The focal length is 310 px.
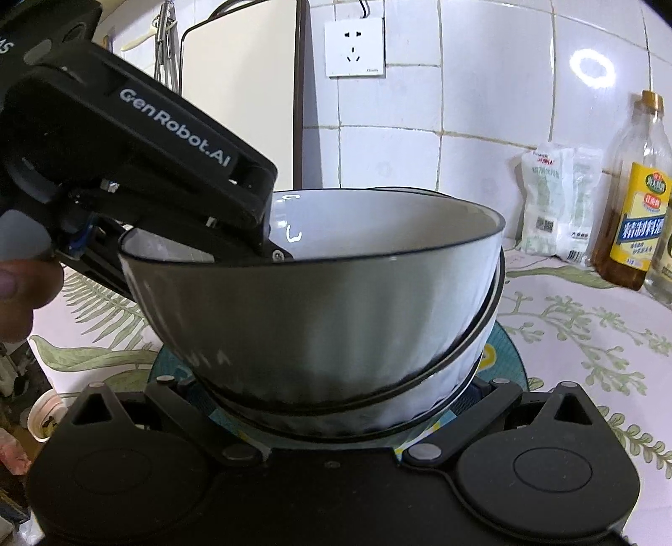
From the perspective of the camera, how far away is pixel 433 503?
43mm

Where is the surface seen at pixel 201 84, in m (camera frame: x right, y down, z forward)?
(-0.230, -0.371, 0.436)

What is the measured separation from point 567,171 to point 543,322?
203mm

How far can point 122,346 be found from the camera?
0.756 ft

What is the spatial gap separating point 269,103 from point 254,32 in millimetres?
134

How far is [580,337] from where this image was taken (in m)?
0.214

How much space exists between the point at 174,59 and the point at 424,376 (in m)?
0.702

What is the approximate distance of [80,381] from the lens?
0.194 metres

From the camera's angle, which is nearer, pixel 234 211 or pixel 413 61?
pixel 234 211

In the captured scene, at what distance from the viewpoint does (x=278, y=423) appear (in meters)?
0.075

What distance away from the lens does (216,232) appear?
0.268ft

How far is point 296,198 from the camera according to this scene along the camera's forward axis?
0.148 metres

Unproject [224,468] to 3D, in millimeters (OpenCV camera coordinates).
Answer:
(-21, 35, 53)

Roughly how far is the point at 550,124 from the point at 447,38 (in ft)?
0.559

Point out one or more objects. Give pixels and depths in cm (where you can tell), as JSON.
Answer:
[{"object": "teal plate", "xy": [508, 357]}, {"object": "bowls", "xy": [318, 311]}, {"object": "wall socket", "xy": [355, 45], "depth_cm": 33.2}]

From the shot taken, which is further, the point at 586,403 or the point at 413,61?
the point at 413,61

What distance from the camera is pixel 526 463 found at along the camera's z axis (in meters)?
0.046

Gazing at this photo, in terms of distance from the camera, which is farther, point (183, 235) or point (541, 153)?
point (541, 153)
